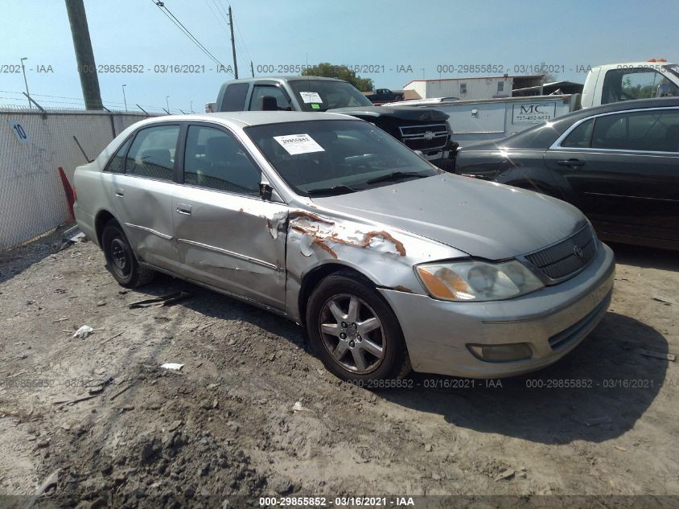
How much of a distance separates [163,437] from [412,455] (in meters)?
1.30

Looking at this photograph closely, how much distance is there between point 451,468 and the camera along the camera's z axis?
2.43 meters

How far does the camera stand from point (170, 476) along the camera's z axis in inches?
95.3

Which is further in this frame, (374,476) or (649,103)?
(649,103)

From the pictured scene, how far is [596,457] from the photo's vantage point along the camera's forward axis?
8.00ft

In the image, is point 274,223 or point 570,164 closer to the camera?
point 274,223

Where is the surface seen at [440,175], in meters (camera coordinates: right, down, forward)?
(0.81, -0.63, 4.07)

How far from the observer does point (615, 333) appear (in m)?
3.57

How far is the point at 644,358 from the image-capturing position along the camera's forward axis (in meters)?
3.25

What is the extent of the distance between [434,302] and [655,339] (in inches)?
75.2

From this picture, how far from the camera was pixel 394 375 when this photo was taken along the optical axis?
114 inches

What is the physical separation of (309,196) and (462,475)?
72.5 inches

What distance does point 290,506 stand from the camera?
226cm

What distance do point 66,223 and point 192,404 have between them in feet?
23.4

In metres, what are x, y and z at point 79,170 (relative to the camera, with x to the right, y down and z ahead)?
(-2.74, -0.88, 5.33)

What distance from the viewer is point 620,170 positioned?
4635 mm

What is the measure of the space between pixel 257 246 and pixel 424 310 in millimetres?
1332

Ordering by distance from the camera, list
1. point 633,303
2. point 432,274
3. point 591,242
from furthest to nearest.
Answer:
1. point 633,303
2. point 591,242
3. point 432,274

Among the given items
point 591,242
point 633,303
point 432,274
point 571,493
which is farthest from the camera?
point 633,303

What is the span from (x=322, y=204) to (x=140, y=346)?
1826mm

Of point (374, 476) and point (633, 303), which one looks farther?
point (633, 303)

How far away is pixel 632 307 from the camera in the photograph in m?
3.95

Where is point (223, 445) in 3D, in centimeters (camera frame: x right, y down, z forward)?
(-61, 99, 264)
